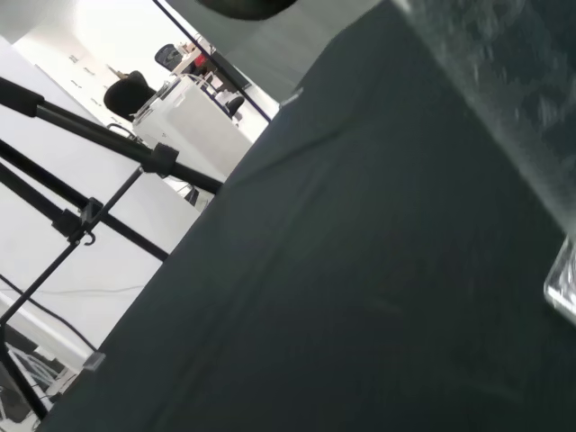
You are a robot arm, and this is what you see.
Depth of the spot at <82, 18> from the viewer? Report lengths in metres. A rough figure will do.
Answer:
Roughly 7.50 m.
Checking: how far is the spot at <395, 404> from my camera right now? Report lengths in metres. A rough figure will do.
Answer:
Roughly 0.23 m.
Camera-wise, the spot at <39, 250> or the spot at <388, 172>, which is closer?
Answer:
The spot at <388, 172>.
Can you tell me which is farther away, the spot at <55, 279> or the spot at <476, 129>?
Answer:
The spot at <55, 279>.
